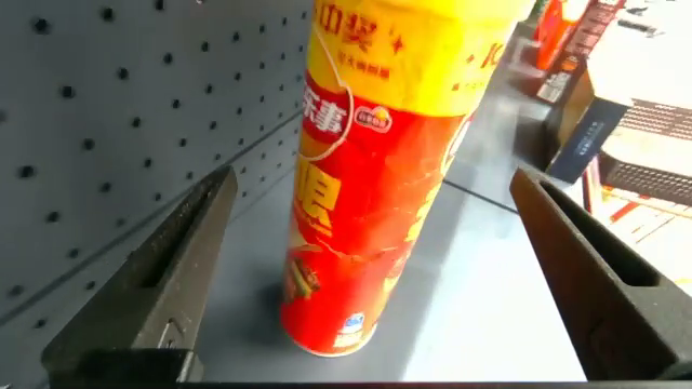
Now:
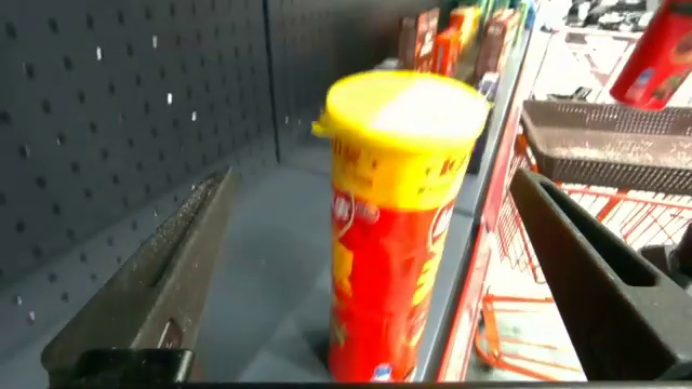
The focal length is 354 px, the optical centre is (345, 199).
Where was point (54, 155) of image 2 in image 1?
[51, 121]
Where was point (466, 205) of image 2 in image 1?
hidden
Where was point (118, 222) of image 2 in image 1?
[146, 226]
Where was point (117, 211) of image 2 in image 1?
[146, 211]
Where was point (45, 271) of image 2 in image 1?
[30, 320]
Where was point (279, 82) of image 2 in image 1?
hidden
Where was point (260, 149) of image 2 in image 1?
hidden
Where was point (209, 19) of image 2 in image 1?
out of view
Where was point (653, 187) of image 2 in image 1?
out of view
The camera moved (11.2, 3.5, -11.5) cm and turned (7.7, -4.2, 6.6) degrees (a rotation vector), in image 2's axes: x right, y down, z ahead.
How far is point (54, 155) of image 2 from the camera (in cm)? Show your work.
In image 1: (51, 121)
Lens distortion: small
With the camera's turn undone = (51, 121) rotated by (-7.7, 4.2, -6.6) degrees = (92, 203)
Disparity in y = 203 - 155 = 48 px
Pixels from centre = 203 - 199 = 4 px
Depth = (focal length * move down - pixels from centre * move ahead) / disparity = (354 * 3.5 - 4 * (-11.5)) / 48 = (1239 - (-46)) / 48 = 1285 / 48 = 26.8 cm
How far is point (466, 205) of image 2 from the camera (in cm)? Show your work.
In image 1: hidden, so can't triangulate
Estimated depth ≈ 45.1 cm
